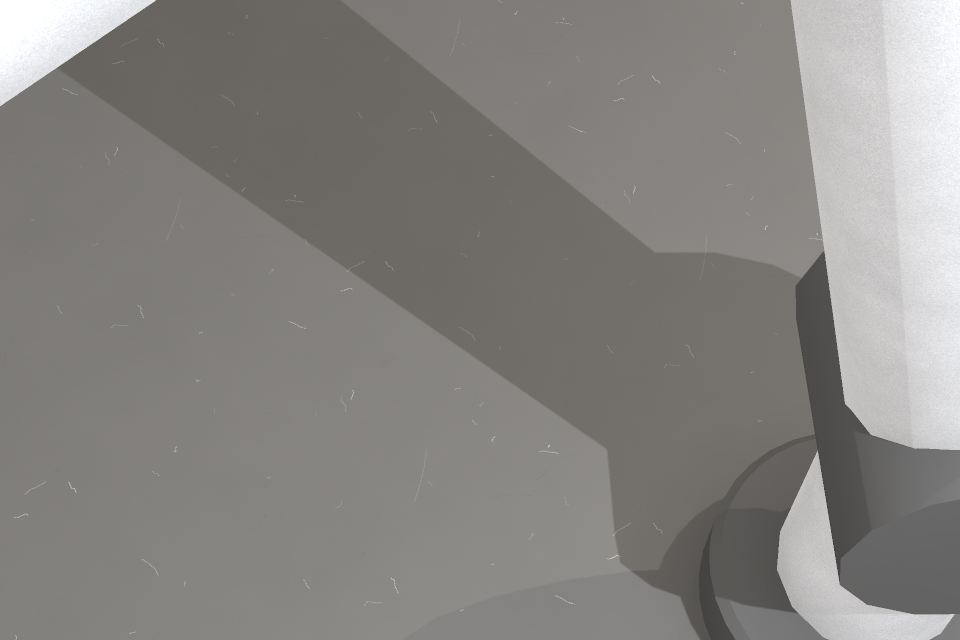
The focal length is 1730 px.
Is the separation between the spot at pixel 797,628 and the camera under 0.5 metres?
no
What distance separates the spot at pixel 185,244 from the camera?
approximately 0.825 metres
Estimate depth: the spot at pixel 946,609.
approximately 0.616 metres
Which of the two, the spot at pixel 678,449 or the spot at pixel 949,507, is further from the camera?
the spot at pixel 678,449
